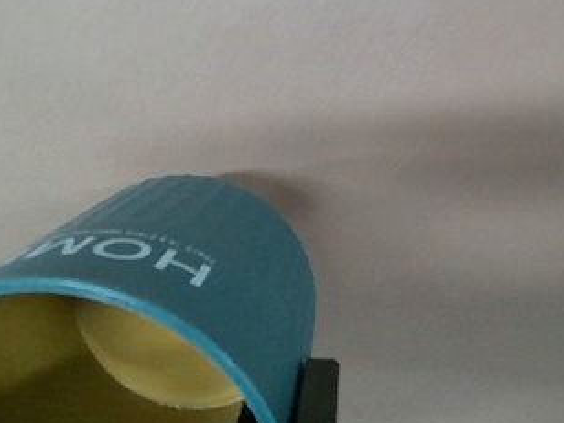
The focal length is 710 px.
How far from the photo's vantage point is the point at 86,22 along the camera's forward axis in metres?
0.238

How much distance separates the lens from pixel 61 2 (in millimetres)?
237

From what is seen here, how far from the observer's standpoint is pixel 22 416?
0.618ft

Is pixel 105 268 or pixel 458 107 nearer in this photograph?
pixel 105 268

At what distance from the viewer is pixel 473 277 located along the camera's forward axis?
241mm

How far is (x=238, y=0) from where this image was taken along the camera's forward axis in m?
0.227

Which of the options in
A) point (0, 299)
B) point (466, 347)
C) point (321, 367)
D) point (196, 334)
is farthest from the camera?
point (466, 347)

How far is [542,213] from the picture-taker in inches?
9.05

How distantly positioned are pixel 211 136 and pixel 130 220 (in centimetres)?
8.8

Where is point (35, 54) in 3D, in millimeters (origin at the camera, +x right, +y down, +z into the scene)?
(-83, -54, 244)

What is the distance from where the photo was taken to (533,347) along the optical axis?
24.4 centimetres

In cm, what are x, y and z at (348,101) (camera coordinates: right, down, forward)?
(2.2, -3.6, 23.0)

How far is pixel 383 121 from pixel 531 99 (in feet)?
0.159

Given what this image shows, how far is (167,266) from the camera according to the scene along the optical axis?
139 millimetres

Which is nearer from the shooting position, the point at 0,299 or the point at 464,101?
the point at 0,299

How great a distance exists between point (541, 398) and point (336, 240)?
92mm

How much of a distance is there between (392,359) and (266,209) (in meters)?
0.081

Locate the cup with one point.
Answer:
(105, 379)
